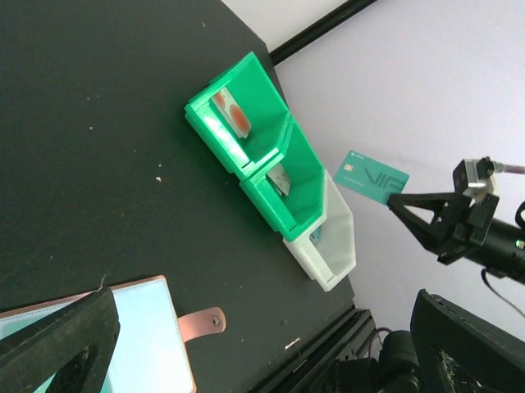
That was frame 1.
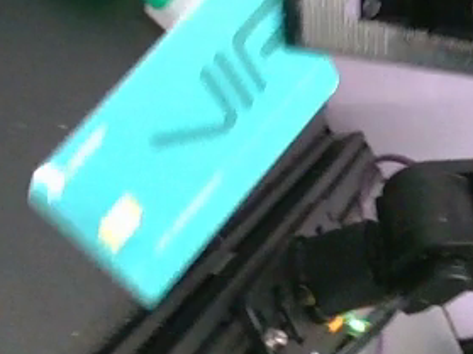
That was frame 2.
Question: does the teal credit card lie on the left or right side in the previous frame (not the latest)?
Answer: right

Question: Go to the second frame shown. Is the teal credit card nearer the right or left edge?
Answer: left

